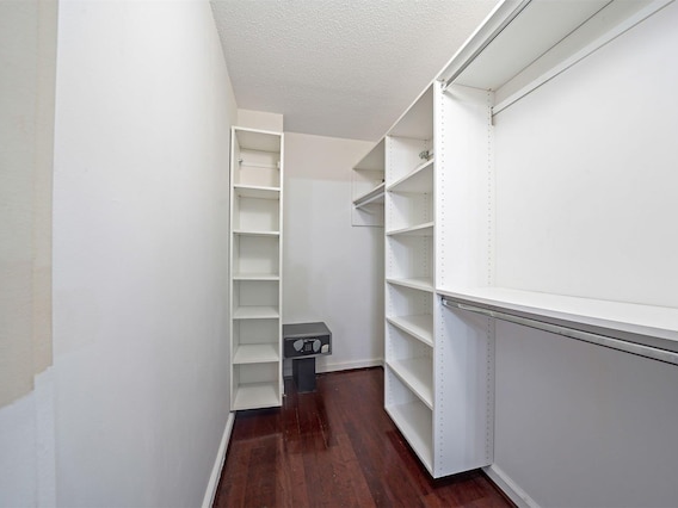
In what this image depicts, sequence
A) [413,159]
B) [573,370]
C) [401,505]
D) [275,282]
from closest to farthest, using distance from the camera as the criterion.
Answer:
[573,370] → [401,505] → [413,159] → [275,282]

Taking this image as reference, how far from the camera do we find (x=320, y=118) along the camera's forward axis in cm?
240

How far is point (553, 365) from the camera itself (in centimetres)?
110

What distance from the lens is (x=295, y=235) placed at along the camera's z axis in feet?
8.93

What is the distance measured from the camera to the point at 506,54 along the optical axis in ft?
3.76

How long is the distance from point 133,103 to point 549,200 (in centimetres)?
151

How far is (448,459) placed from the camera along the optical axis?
135 cm

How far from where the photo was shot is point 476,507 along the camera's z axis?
124 cm

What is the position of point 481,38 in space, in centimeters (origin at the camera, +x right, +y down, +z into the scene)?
(59, -88, 104)

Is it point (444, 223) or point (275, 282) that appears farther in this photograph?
point (275, 282)

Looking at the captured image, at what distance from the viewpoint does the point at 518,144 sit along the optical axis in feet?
4.16

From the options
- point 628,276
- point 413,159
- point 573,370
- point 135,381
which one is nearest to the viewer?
point 135,381

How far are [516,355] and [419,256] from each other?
0.97 meters

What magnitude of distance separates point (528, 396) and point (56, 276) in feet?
5.55

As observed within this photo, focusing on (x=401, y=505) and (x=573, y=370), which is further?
(x=401, y=505)

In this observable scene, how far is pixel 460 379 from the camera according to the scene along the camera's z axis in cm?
136

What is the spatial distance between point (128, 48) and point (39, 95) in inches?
16.9

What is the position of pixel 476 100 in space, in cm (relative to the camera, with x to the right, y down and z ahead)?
(76, -84, 140)

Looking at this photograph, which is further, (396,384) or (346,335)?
(346,335)

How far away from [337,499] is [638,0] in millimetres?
2374

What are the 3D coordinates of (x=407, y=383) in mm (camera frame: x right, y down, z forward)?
(436, 808, 1619)

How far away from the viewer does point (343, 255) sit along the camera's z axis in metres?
2.83

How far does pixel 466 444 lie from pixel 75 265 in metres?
1.76
